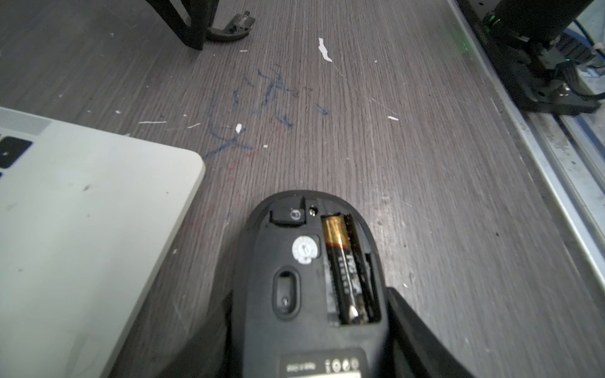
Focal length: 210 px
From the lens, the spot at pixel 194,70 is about 165 millimeters away.
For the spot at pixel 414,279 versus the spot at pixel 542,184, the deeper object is the spot at pixel 542,184.
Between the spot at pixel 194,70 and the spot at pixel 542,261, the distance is 261 millimeters.
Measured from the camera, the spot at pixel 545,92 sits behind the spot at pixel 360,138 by 26 millimeters.
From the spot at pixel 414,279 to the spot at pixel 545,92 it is 196 millimeters.
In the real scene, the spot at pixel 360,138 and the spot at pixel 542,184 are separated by 131 millimeters, point to point.
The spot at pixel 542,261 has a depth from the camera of 123 millimeters.
